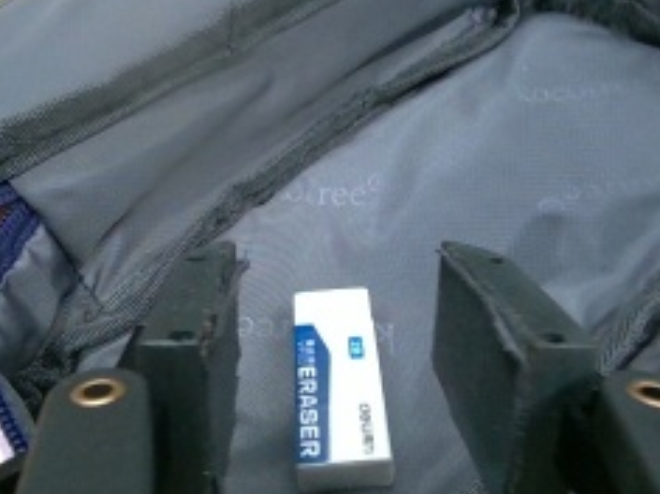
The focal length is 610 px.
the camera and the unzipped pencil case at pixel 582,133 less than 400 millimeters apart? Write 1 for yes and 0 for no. 1
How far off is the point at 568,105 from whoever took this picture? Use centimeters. 18.8 centimeters
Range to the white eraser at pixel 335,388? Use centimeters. 12.2 centimeters
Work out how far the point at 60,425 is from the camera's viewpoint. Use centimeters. 6.3 centimeters
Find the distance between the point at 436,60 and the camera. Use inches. 7.6 inches
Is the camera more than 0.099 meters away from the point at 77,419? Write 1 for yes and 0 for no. 0
